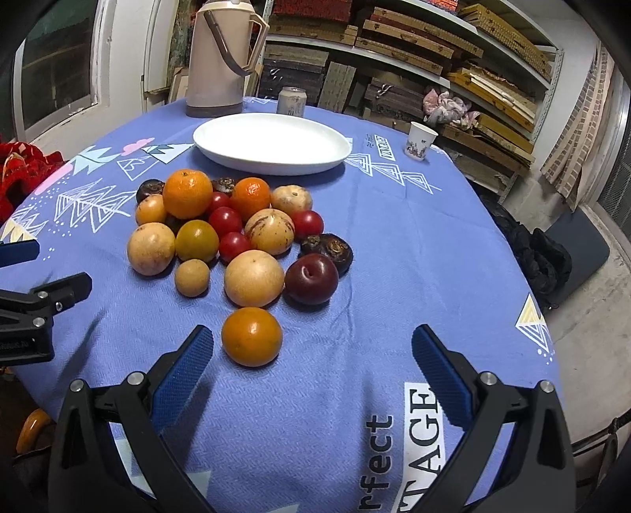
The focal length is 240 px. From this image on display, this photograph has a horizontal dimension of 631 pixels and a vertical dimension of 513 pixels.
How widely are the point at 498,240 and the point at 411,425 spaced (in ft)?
1.216

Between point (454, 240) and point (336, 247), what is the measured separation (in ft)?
0.659

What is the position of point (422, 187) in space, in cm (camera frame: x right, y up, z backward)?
(20.6, 13.4, -40.2)

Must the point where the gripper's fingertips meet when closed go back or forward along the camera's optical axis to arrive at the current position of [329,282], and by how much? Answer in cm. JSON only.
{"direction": "forward", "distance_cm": 4.2}

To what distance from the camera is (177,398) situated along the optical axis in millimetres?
70

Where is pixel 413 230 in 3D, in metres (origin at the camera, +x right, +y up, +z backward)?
(0.132, 0.038, -0.294)

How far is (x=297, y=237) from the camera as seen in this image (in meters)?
0.233

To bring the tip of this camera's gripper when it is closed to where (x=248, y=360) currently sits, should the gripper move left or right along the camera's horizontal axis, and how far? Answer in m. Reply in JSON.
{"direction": "left", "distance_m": 0.038}

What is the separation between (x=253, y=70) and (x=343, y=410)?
0.691m

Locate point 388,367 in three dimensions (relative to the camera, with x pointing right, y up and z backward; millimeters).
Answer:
(57, -80, -161)

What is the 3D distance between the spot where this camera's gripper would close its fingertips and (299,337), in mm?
44

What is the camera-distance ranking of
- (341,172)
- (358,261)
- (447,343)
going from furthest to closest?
(341,172) > (358,261) > (447,343)

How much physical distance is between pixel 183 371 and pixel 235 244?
0.413 feet

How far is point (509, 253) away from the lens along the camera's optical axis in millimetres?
319

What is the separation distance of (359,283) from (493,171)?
1.611m

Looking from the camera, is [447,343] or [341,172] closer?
[447,343]

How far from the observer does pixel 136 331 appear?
0.453 feet

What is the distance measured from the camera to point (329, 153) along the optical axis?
1.269 ft

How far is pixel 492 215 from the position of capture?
3.716 ft

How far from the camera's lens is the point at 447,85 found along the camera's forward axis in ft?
3.249

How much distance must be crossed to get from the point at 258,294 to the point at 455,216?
1.152 ft

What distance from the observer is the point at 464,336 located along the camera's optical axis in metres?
0.191

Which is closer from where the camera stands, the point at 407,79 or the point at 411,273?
the point at 411,273

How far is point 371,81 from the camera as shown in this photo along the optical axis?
1.118 m

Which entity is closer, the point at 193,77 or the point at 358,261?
the point at 358,261

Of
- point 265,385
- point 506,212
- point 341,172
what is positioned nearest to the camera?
point 265,385

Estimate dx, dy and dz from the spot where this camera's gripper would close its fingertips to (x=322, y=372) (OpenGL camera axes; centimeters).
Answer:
(0.6, -4.0, -2.2)
